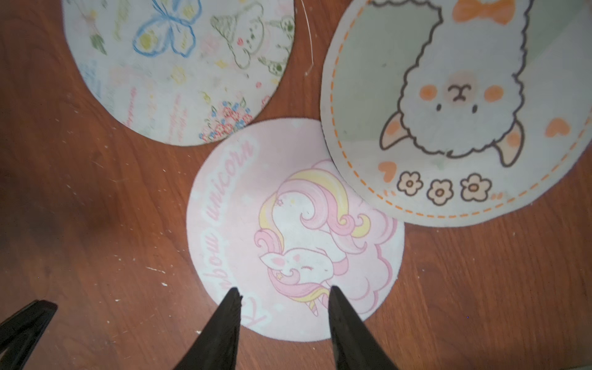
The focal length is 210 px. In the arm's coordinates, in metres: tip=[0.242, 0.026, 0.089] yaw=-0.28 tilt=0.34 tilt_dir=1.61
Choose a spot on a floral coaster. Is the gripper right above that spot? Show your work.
Floral coaster: pixel (457, 89)
Going straight down, the gripper lands at: (298, 233)
Offset right in the picture ~ 0.109 m
Offset up in the picture ~ 0.103 m
Picture right, in the arm's axes = (cos(yaw), sin(yaw)) = (cos(-0.28), sin(-0.28)) = (0.961, -0.276)
Picture up, in the arm's axes = (-sin(yaw), cos(yaw)) = (0.276, 0.961)
Move = offset right * picture right + offset up * picture up = 0.109 * (0.961, -0.276) + 0.103 * (0.276, 0.961) = (0.133, 0.069) m
Goal = tip + move = (0.242, 0.026) + (0.133, 0.069) = (0.375, 0.095) m
Length of the move = sqrt(0.133**2 + 0.069**2) = 0.150 m
Lined up (within 0.02 m)? 0.150 >= 0.02, so no
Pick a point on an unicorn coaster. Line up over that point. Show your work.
Unicorn coaster: pixel (284, 234)
Going straight down, the gripper lands at: (298, 233)
Offset right in the picture ~ -0.011 m
Offset up in the picture ~ -0.001 m
Picture right, in the arm's axes = (cos(yaw), sin(yaw)) = (cos(-0.28), sin(-0.28)) = (0.961, -0.276)
Picture up, in the arm's axes = (-sin(yaw), cos(yaw)) = (0.276, 0.961)
Move = offset right * picture right + offset up * picture up = -0.011 * (0.961, -0.276) + (-0.001) * (0.276, 0.961) = (-0.011, 0.002) m
Goal = tip + move = (0.242, 0.026) + (-0.011, 0.002) = (0.231, 0.028) m
Length of the move = sqrt((-0.011)**2 + 0.002**2) = 0.011 m
Lined up already (within 0.02 m)? 0.011 < 0.02, so yes
